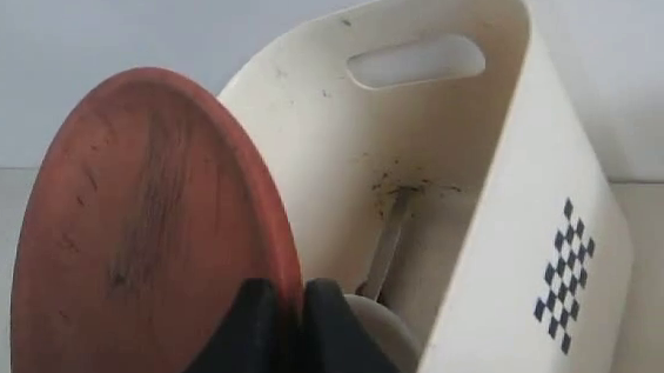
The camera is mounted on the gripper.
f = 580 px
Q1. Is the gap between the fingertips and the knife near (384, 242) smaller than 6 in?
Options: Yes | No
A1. No

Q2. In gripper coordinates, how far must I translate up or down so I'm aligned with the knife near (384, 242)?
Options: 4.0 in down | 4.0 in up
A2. 4.0 in down

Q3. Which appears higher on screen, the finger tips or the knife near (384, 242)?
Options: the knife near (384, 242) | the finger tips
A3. the knife near (384, 242)

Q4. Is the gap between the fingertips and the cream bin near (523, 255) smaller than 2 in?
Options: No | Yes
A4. No

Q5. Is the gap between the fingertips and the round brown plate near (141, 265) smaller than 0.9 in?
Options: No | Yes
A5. No

